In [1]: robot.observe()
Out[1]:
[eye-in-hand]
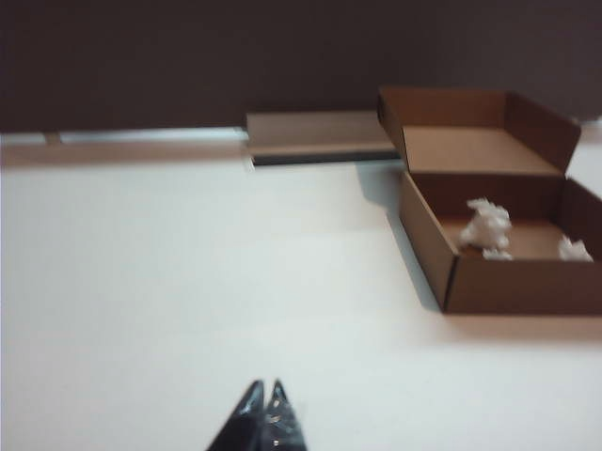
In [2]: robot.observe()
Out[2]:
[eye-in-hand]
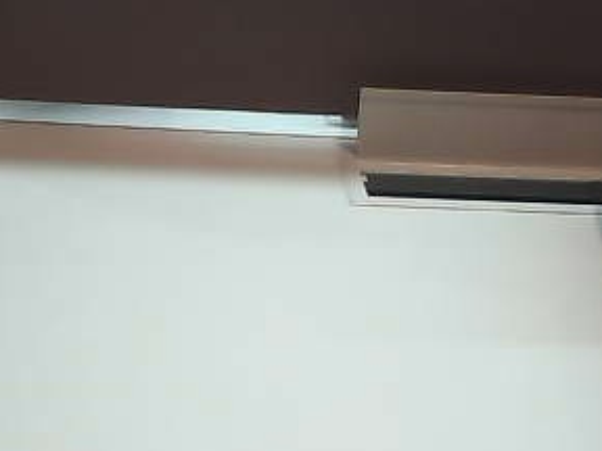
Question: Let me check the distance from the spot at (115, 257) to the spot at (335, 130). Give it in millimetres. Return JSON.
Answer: {"result_mm": 310}

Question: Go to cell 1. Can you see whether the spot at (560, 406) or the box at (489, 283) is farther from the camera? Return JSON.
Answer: {"result": "box at (489, 283)"}

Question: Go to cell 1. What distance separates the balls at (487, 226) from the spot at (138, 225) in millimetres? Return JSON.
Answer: {"result_mm": 390}

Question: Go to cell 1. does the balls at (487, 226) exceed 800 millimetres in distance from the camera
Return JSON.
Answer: {"result": false}

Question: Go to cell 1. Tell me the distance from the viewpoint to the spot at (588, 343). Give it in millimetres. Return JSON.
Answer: {"result_mm": 361}

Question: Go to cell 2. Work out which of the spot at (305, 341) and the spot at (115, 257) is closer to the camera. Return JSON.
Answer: {"result": "spot at (305, 341)"}

